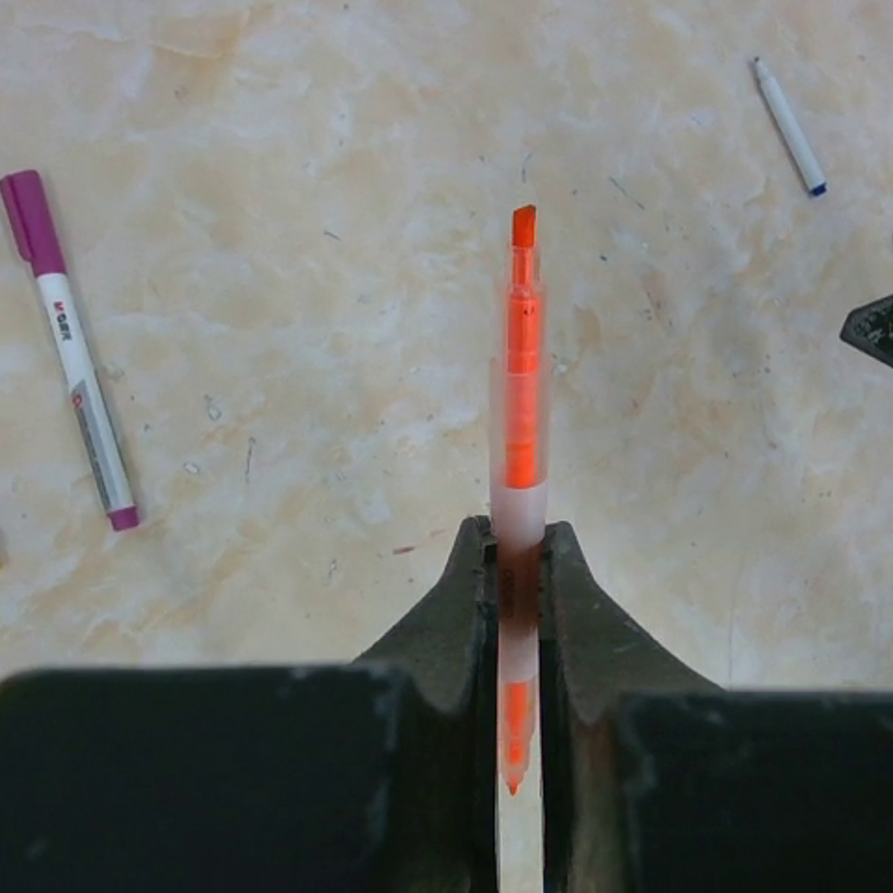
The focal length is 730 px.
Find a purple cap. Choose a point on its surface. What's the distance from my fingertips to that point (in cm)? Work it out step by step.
Where the fingertips would meet: at (525, 541), depth ≈ 14.9 cm
Purple cap: at (21, 190), depth ≈ 26.8 cm
Forward = object depth − fingertip depth = 26.8 − 14.9 = 11.9 cm
Right of the fingertips ≈ -18.7 cm
Down from the fingertips ≈ -11.5 cm
Total distance = √(forward² + right² + down²) = √(11.9² + (-18.7)² + (-11.5)²) = 25.0 cm
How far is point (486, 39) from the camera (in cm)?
35.5
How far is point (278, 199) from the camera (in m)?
0.311
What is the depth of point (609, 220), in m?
0.367
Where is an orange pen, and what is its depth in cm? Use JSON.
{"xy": [521, 376], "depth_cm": 11.8}
